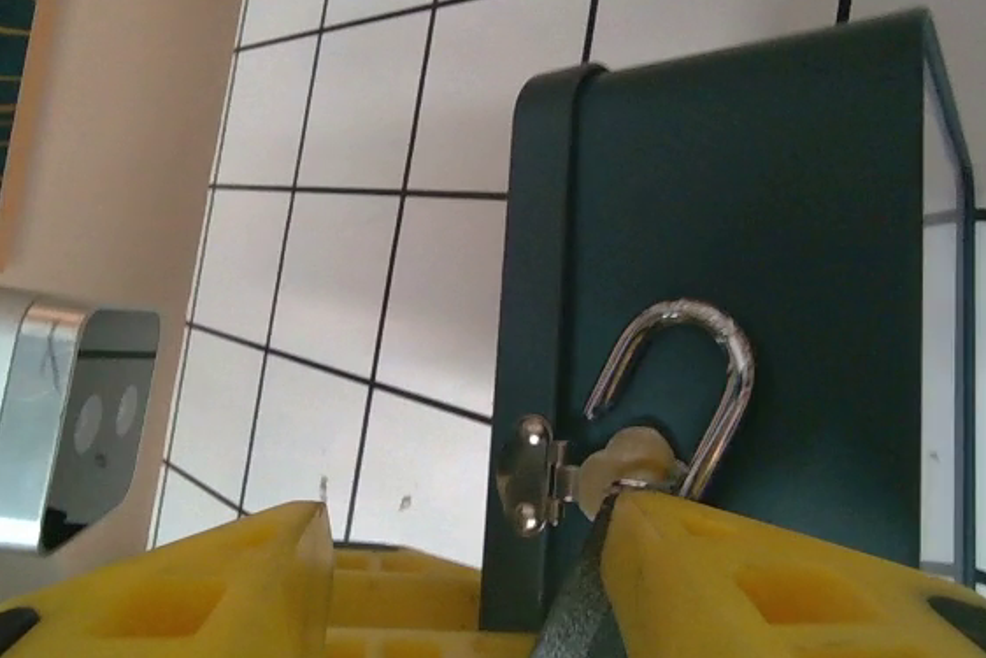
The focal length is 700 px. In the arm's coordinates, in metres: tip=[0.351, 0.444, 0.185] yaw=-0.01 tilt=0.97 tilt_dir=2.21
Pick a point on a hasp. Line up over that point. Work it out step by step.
Hasp: pixel (527, 476)
Spot straight below the gripper: (614, 514)
Gap right in the picture ~ -0.019 m
Gap up in the picture ~ 0.006 m
Picture right, in the arm's axes = (cos(yaw), sin(yaw)) = (cos(-0.01), sin(-0.01)) = (1.000, -0.010)
Picture up, in the arm's axes = (-sin(yaw), cos(yaw)) = (0.010, 1.000)
Move = gap right * picture right + gap up * picture up = -0.019 * (1.000, -0.010) + 0.006 * (0.010, 1.000) = (-0.019, 0.006) m
New position = tip + move = (0.351, 0.444) + (-0.019, 0.006) = (0.332, 0.450) m
Length of the move = sqrt((-0.019)**2 + 0.006**2) = 0.01992 m
Lined up before the move (within 0.02 m)? 0.01992 < 0.02, so yes
